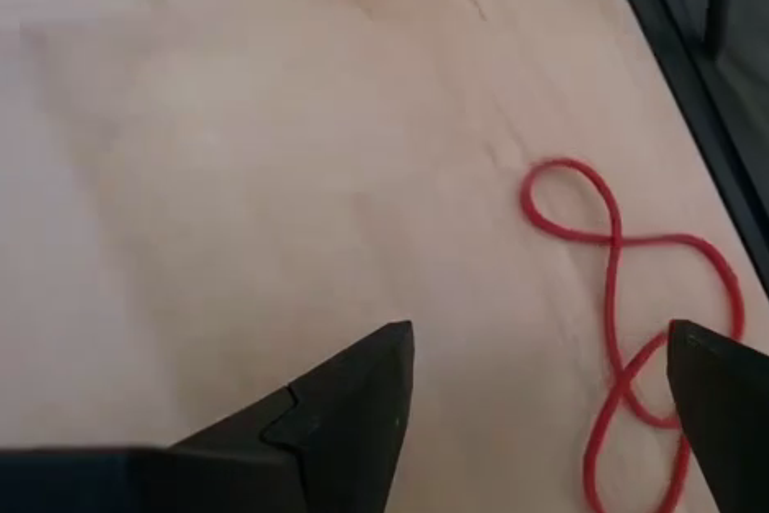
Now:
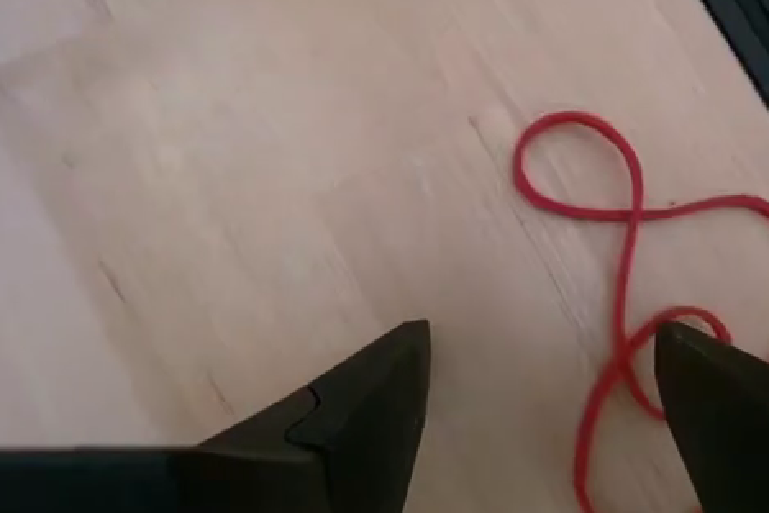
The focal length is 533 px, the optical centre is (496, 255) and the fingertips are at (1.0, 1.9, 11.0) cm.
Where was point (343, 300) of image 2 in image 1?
[368, 296]
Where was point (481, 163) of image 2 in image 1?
[494, 185]
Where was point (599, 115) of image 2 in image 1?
[588, 164]
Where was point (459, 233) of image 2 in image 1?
[474, 243]
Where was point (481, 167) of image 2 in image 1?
[494, 189]
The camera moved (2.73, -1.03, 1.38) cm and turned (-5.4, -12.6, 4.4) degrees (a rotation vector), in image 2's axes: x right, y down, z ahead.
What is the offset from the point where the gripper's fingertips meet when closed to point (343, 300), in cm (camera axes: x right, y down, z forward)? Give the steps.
Same point in image 1: (368, 296)
Lens distortion: small
Without the rotation = (368, 296) rotated by (5.4, 12.6, -4.4) degrees = (489, 250)
Shift in x = 489 − 343 = 146 px
Pixels from centre = 489 − 496 = -7 px
Depth = (focal length × move right − pixels from centre × move ahead) ÷ shift = (533 × 2.73 − (-7) × 1.38) ÷ 146 = (1455.09 − (-9.66)) ÷ 146 = 1464.75 ÷ 146 = 10.0 cm
Right of the camera = (x − centre x) × depth ÷ focal length = (343 − 496) × 10.0 ÷ 533 = -2.9 cm
Down from the camera = (y − centre y) × depth ÷ focal length = (300 − 255) × 10.0 ÷ 533 = 0.8 cm
From the fingertips = (right, down, depth) − fingertips = (-2.9, 0.8, 10.0) − (1.0, 1.9, 11.0) = (-3.9, -1.1, -1.0) cm
Between the fingers? maybe
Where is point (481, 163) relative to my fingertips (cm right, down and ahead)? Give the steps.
Same point in image 1: (494, 185)
Lens distortion: small
Without the rotation = (494, 185) rotated by (5.4, 12.6, -4.4) degrees = (606, 126)
Shift in x = 606 − 481 = 125 px
Pixels from centre = 606 − 496 = 110 px
Depth = (focal length × move right − pixels from centre × move ahead) ÷ shift = (533 × 2.73 − 110 × 1.38) ÷ 125 = (1455.09 − 151.8) ÷ 125 = 1303.29 ÷ 125 = 10.4 cm
Right of the camera = (x − centre x) × depth ÷ focal length = (481 − 496) × 10.4 ÷ 533 = -0.3 cm
Down from the camera = (y − centre y) × depth ÷ focal length = (163 − 255) × 10.4 ÷ 533 = -1.8 cm
From the fingertips = (right, down, depth) − fingertips = (-0.3, -1.8, 10.4) − (1.0, 1.9, 11.0) = (-1.3, -3.7, -0.6) cm
Between the fingers? no
